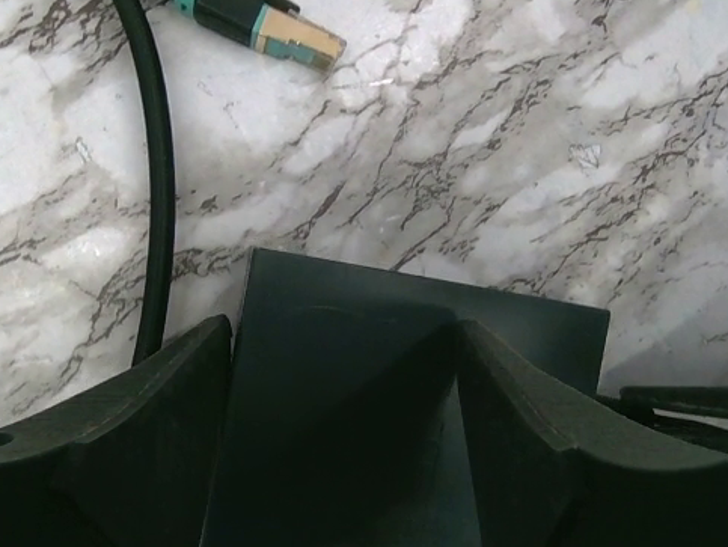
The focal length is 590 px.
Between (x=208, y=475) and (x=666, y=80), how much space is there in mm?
183

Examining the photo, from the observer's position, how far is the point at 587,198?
187 millimetres

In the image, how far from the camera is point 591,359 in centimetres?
16.2

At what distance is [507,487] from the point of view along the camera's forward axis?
9.4 centimetres

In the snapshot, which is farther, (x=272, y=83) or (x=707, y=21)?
(x=707, y=21)

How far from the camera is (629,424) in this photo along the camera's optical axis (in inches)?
3.30

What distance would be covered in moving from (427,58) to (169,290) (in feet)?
0.324

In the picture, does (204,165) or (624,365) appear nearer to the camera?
(204,165)

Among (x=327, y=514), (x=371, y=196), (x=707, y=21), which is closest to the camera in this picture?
(x=327, y=514)

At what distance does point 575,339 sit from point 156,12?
14.2 centimetres

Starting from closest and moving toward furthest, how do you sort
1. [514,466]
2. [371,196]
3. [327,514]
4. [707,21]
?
1. [514,466]
2. [327,514]
3. [371,196]
4. [707,21]

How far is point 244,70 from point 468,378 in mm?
101

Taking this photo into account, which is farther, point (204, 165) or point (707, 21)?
point (707, 21)

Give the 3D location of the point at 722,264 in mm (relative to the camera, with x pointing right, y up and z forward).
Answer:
(124, 3, 202)

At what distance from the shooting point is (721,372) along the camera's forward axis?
0.672ft

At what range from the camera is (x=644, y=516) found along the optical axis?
0.166 ft

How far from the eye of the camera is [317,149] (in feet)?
0.545

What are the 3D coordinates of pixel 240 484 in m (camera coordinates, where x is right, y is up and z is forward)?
(-0.030, -0.051, 0.143)

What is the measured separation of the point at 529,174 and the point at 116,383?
133mm

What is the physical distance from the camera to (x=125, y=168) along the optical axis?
0.506ft

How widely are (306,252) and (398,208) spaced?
3.0cm

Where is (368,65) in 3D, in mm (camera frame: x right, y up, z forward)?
(1, 60, 168)

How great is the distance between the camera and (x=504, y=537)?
0.097 meters
